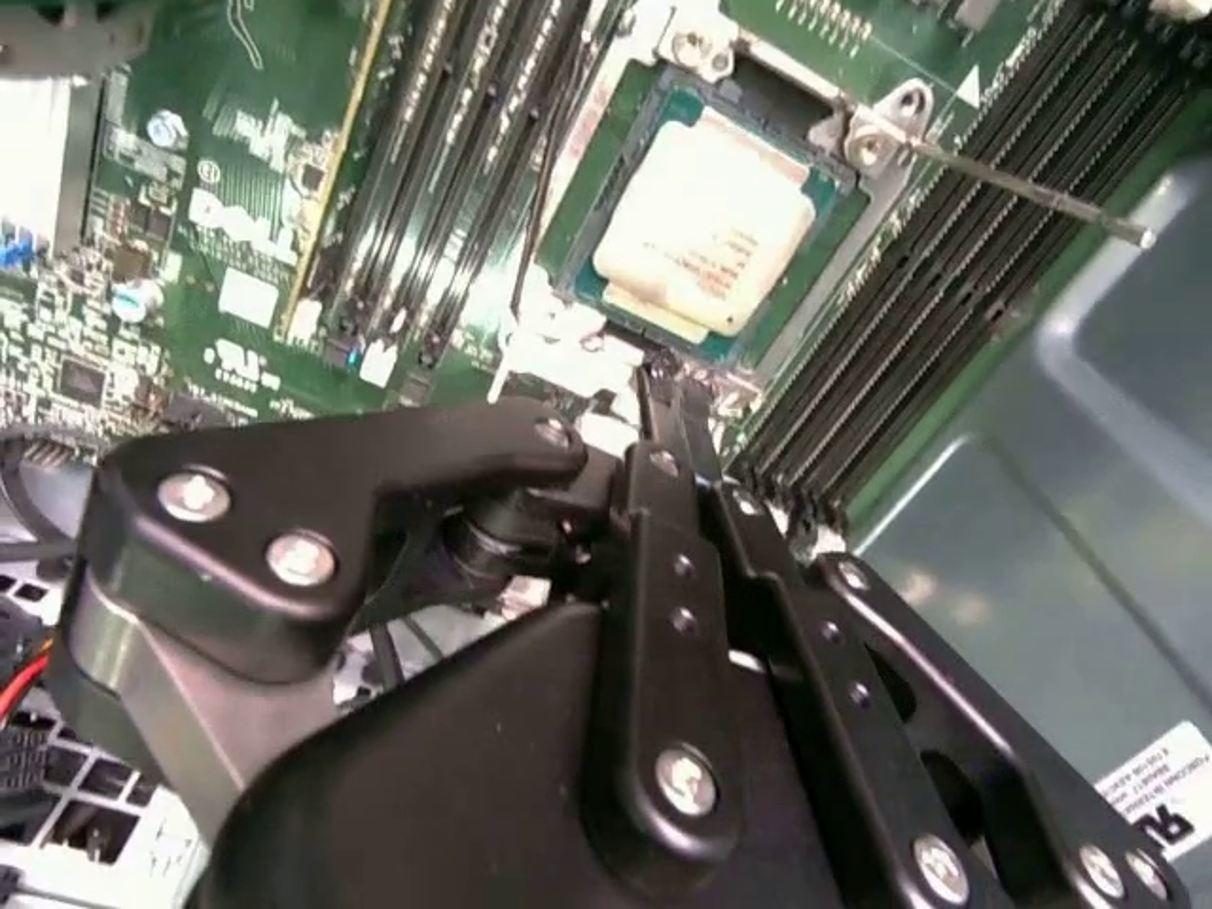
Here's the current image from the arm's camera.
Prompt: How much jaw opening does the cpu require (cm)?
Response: Around 4.2 cm across.

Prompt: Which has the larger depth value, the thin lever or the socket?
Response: The socket is more distant.

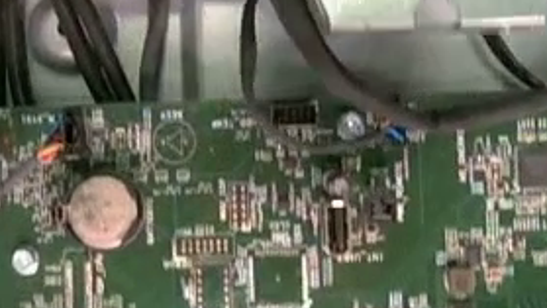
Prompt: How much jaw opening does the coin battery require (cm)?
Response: Around 2.2 cm across.

